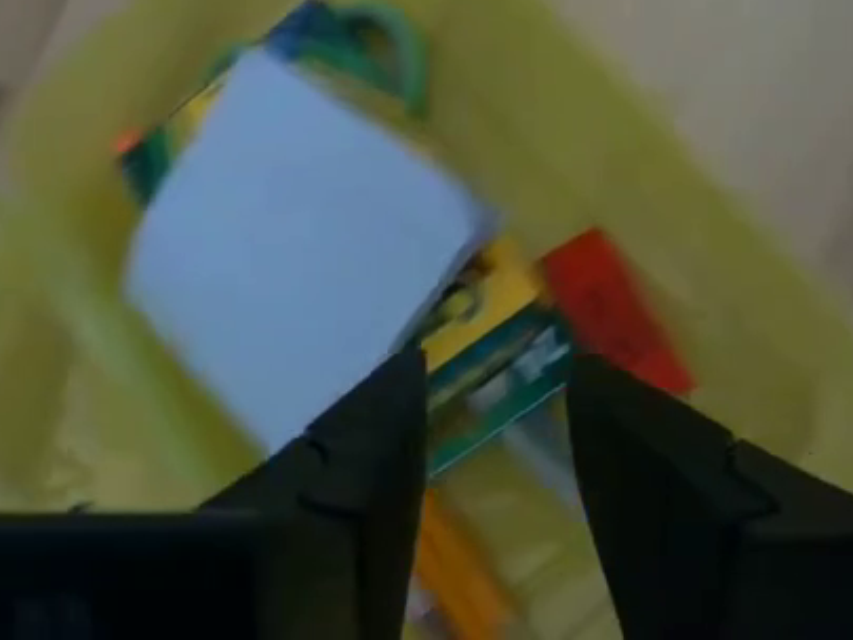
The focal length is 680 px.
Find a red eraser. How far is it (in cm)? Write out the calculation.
Pixel: (607, 306)
Edge pixels: (582, 342), (644, 306)
Apparent size = sqrt((644 - 582)^2 + (342 - 306)^2) = 72 px
Real size: about 1.9 cm
Depth = focal length * real size / apparent size = 680 * 1.9 / 72 = 17.9 cm
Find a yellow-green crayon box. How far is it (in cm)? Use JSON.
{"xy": [491, 356], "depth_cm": 16.9}
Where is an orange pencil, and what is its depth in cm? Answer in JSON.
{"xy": [449, 577], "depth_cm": 18.6}
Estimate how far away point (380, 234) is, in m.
0.162
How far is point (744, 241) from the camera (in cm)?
20.1
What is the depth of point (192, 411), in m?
0.201
